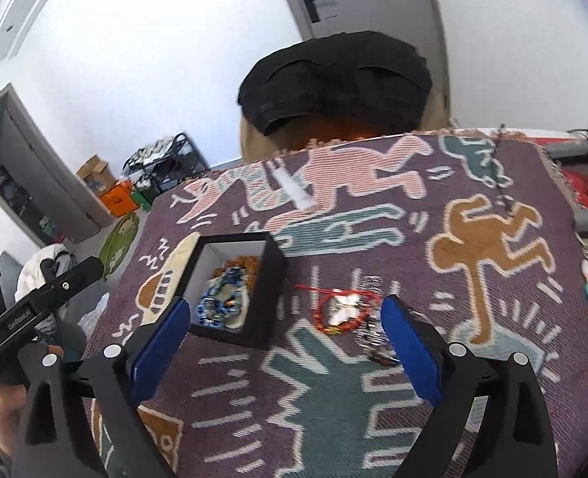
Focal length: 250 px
Who is nearer to the camera, the point at (458,161) or the black cover near (337,79)? Format: JSON
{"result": "point at (458,161)"}
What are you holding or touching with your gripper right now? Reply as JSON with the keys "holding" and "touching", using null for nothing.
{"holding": null, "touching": null}
Could you check if the point near (341,310) is closer to the camera than 500 millimeters? Format: JSON
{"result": true}
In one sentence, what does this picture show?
It shows a table covered with a patterned cloth, with an open black box of beaded items and a small pile of jewellery-like pieces on it, seen between gripper fingers with blue pads.
How much extra distance from the camera does the white tube near (294,191) have compared with the patterned cloth near (325,418) in millimeters? Format: JSON
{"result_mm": 196}
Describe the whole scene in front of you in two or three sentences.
A table is covered by a dark purple cloth with bold cartoon-like figures in pink, green, tan and brown. On it are an open black box holding beaded items, a slim white object, and a small cluster of red and silvery jewellery-like pieces. Behind the table is something draped in black, and assorted items sit on the floor to the left near a white wall.
